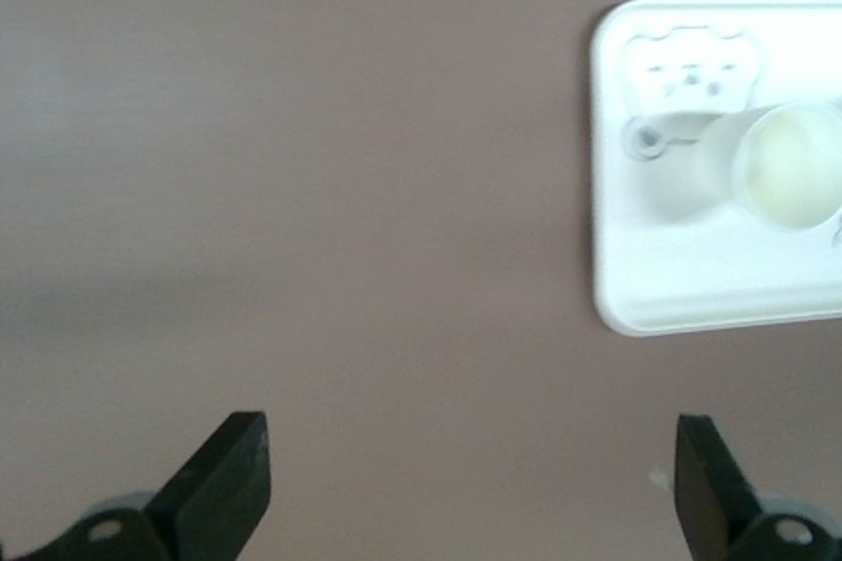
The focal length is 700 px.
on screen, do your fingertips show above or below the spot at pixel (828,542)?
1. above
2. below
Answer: 1
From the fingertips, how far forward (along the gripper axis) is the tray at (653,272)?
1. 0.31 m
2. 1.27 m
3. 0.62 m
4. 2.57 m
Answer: 1
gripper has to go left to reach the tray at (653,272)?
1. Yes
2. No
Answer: 2
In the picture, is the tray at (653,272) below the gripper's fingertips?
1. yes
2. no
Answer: 2
